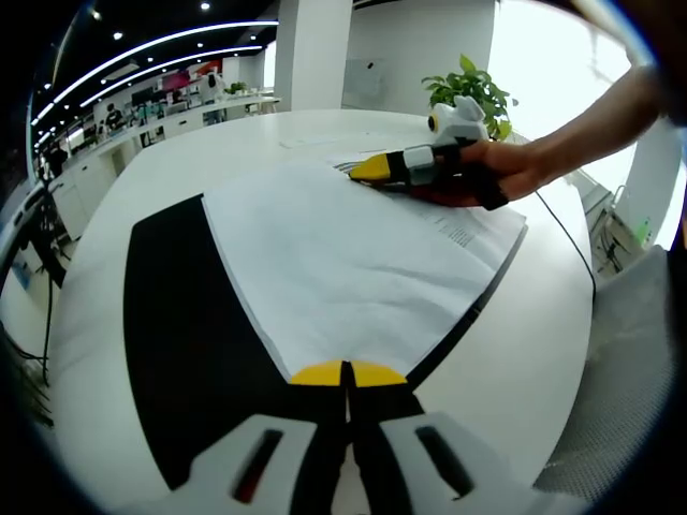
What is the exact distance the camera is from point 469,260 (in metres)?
0.19

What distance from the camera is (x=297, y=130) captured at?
1.759ft

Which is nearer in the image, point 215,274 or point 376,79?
point 215,274

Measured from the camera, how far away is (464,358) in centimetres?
12.7

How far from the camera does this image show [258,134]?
0.50 meters

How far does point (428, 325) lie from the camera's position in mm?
141

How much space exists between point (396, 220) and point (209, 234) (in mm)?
190

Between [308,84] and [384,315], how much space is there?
9.663 ft

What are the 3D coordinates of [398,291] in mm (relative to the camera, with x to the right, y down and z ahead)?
(38, 25, 161)

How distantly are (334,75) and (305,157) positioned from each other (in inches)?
110.95

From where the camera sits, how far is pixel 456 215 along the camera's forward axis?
0.807ft

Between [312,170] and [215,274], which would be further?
[312,170]

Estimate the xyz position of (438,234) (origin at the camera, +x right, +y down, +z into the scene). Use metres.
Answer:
(0.093, -0.023, 0.214)

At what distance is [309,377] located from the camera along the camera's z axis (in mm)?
89

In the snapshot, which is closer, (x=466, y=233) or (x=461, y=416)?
(x=461, y=416)

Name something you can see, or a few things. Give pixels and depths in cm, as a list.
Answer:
- blank page (334, 269): 17.3 cm

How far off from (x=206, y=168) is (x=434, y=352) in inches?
16.62

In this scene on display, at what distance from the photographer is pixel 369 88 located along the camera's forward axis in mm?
2566
